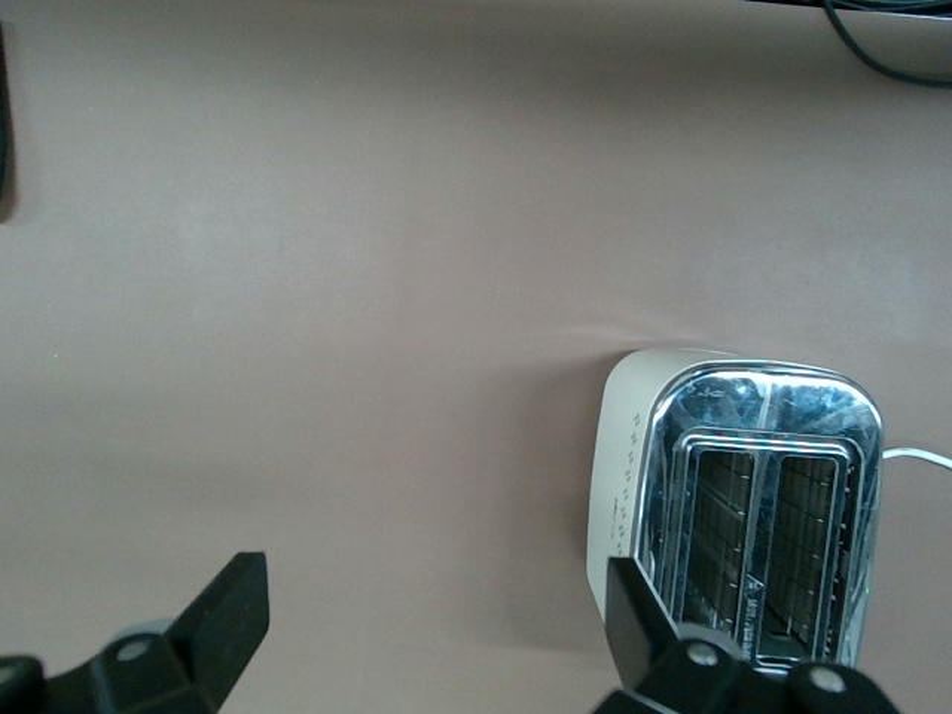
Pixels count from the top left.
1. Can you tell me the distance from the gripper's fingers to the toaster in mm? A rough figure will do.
275
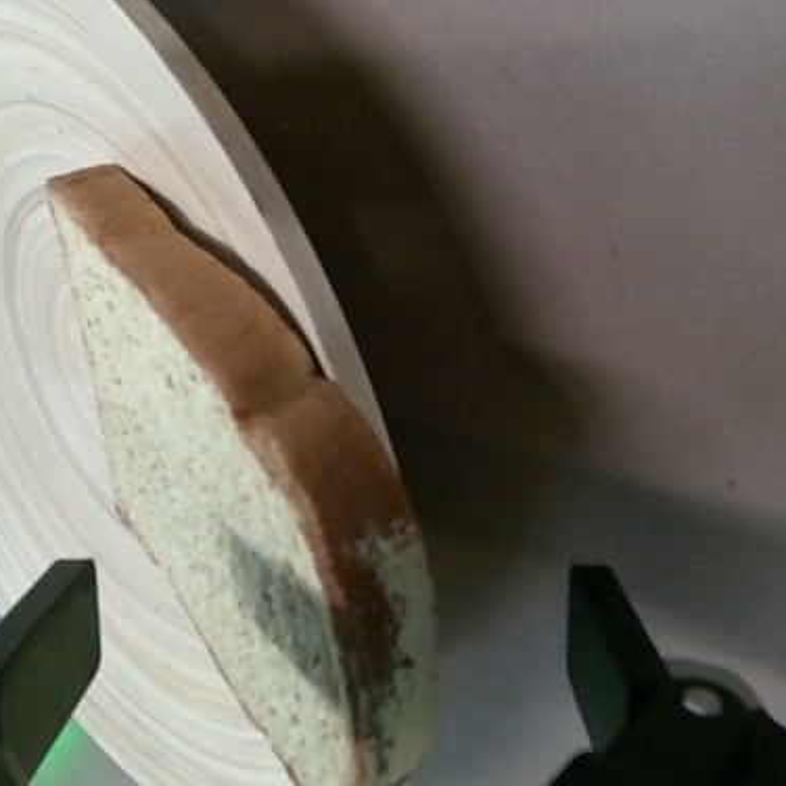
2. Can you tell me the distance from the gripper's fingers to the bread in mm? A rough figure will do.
39
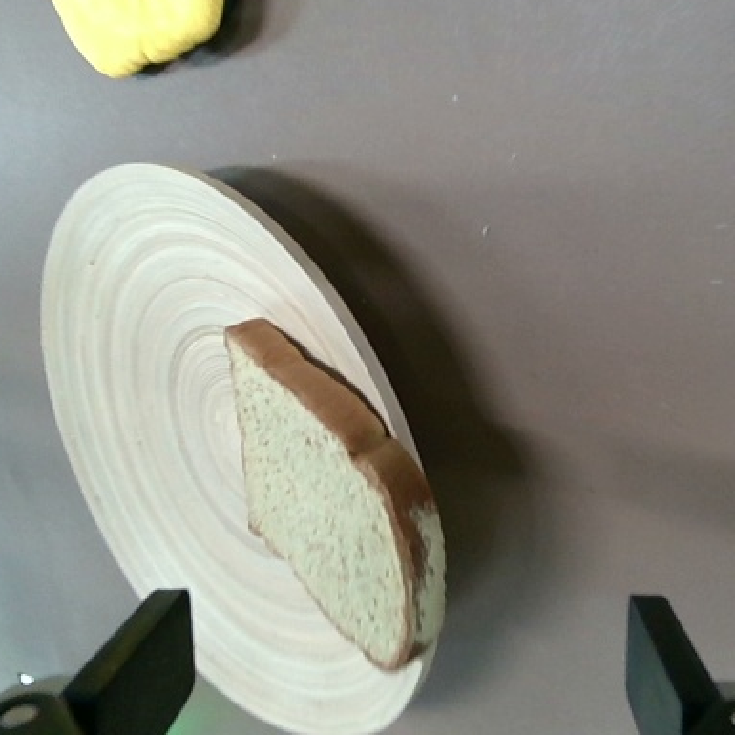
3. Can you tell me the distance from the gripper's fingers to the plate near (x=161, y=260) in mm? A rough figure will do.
259
